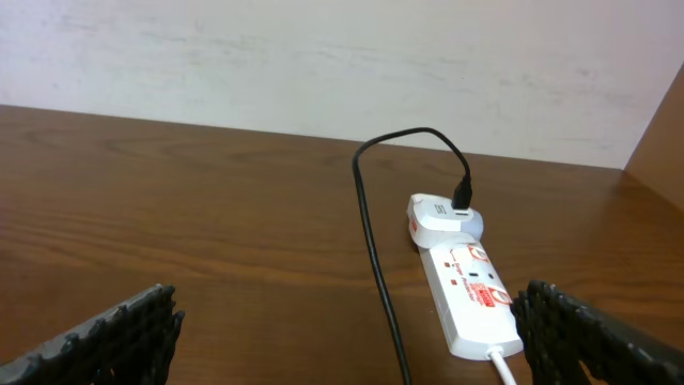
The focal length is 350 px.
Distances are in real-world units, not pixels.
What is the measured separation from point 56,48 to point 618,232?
2.851 ft

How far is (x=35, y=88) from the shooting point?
568 millimetres

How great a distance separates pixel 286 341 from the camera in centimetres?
26.8

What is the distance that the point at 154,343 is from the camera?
85 millimetres

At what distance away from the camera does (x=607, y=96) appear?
0.590 m

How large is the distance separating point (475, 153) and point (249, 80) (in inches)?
16.57

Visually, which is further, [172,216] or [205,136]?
[205,136]

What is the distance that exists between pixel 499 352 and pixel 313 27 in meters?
0.489

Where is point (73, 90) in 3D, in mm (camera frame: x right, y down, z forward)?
(-442, -167, 571)

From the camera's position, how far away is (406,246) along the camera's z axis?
383mm

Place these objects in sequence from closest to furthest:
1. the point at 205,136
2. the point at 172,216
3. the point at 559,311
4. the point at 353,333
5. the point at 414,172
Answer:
the point at 559,311
the point at 353,333
the point at 172,216
the point at 414,172
the point at 205,136

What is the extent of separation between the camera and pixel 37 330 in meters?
0.255

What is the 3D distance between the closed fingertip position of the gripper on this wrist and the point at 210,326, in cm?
21.7

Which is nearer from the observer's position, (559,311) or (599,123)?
(559,311)

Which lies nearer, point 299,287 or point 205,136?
point 299,287

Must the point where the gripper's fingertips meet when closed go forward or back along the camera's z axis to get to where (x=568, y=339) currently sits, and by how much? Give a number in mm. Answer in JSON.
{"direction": "back", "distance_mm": 17}

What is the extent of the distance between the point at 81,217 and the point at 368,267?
0.311 meters

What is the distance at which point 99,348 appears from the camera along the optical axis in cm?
6.8

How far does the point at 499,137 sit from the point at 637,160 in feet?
0.880

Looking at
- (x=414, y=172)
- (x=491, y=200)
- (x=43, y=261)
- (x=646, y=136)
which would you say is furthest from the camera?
(x=646, y=136)

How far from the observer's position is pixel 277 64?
56.1cm

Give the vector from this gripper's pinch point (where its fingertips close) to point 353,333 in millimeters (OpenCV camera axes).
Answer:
(12, 81, 186)

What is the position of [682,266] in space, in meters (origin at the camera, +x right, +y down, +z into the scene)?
(0.416, 0.092, 0.417)

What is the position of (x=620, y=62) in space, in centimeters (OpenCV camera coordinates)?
(46.0, -20.9, 56.1)

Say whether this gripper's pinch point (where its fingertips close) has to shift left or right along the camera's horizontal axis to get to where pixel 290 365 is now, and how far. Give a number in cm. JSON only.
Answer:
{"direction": "left", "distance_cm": 3.5}

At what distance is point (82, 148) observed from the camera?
1.650ft

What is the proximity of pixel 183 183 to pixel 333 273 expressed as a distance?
24.2 centimetres
